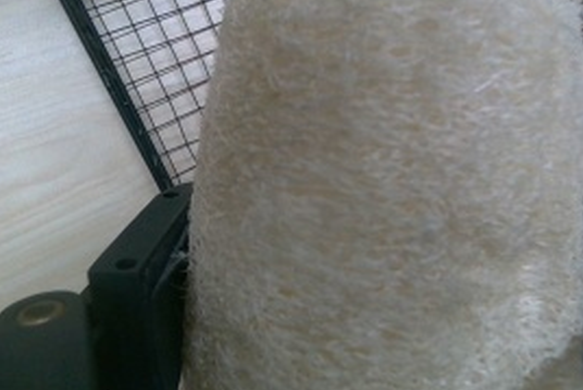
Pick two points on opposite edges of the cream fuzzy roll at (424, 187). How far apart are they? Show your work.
Real size ≈ 5.7 cm
Edge pixels: (196, 187), (581, 187)
Apparent size = 581 - 196 = 385 px
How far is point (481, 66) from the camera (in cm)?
6.0
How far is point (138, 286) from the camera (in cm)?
6.7
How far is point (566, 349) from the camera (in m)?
0.066
